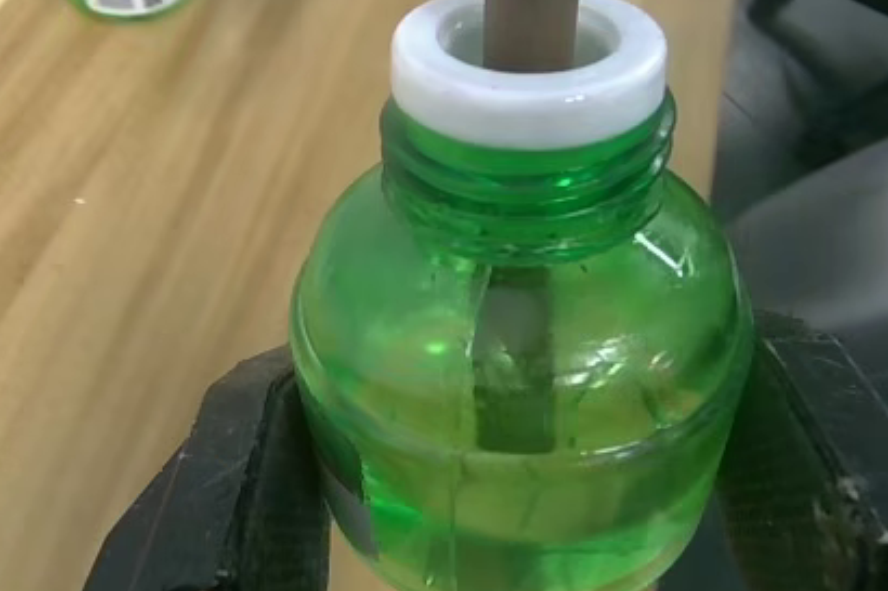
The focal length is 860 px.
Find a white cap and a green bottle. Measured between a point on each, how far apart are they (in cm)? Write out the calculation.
White cap: at (581, 104), depth: about 6.3 cm
Green bottle: at (523, 319), depth: about 7.1 cm
Offset in the image plane: about 1.7 cm
Depth offset = 7.1 - 6.3 = 0.8 cm
Straight-line distance = sqrt(offset in the image plane^2 + depth offset^2) = sqrt(1.7^2 + 0.8^2) = 1.9 cm
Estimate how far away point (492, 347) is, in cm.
7.1
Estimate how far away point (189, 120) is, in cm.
26.7
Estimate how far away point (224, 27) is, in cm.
28.8
